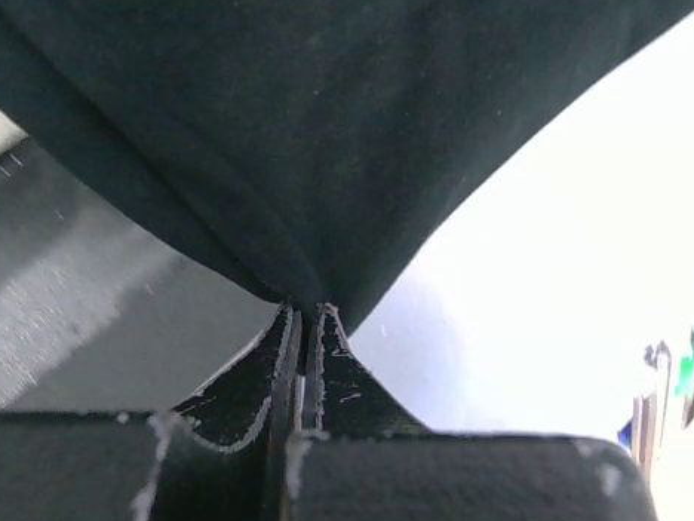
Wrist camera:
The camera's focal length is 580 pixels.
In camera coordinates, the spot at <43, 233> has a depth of 17.6 centimeters.
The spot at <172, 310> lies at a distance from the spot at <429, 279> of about 13.9 centimeters.
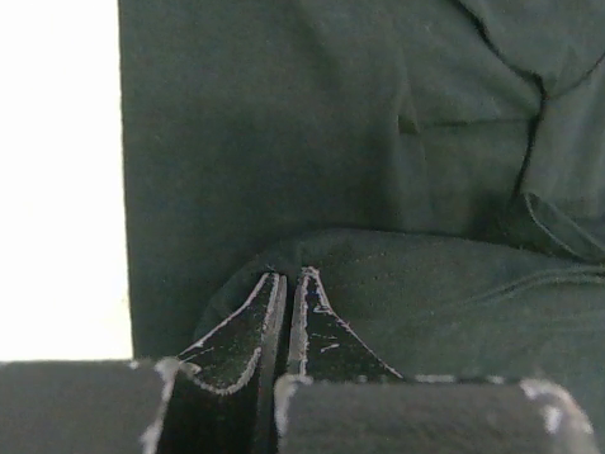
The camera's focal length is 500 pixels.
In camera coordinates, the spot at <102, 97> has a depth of 16.1 centimeters.
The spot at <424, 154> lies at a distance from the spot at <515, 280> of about 6.4 centimeters.
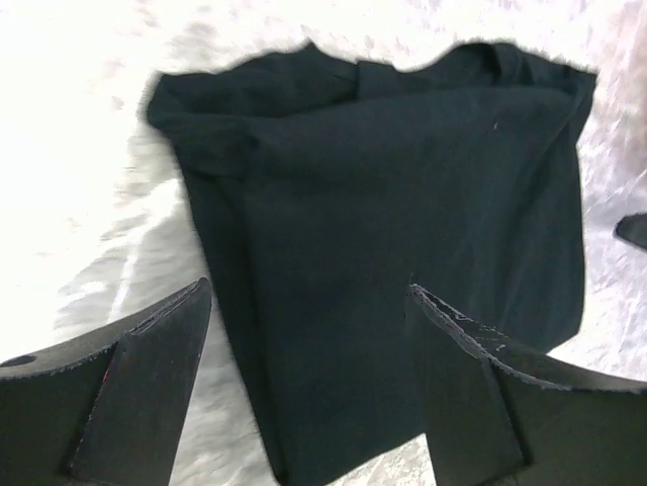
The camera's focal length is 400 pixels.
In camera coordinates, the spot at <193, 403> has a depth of 21.5 centimeters.
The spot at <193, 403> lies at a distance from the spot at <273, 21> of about 21.4 centimeters.
